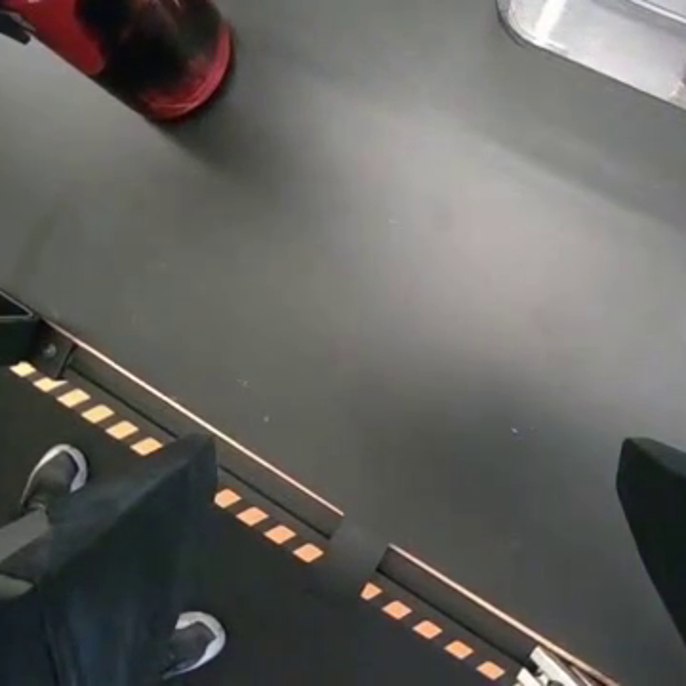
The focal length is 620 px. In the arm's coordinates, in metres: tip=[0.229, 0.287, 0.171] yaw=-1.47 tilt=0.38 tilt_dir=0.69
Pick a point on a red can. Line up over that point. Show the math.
Red can: at (149, 46)
Going straight down, the gripper lands at: (469, 373)
Gap right in the picture ~ -0.132 m
Gap up in the picture ~ 0.139 m
Picture right, in the arm's axes = (cos(yaw), sin(yaw)) = (cos(-1.47), sin(-1.47)) = (0.101, -0.995)
Picture up, in the arm's axes = (-sin(yaw), cos(yaw)) = (0.995, 0.101)
Move = gap right * picture right + gap up * picture up = -0.132 * (0.101, -0.995) + 0.139 * (0.995, 0.101) = (0.125, 0.145) m
Goal = tip + move = (0.229, 0.287) + (0.125, 0.145) = (0.354, 0.432) m
Length of the move = sqrt(0.125**2 + 0.145**2) = 0.191 m
Lined up to begin with (within 0.02 m)? 0.191 >= 0.02, so no
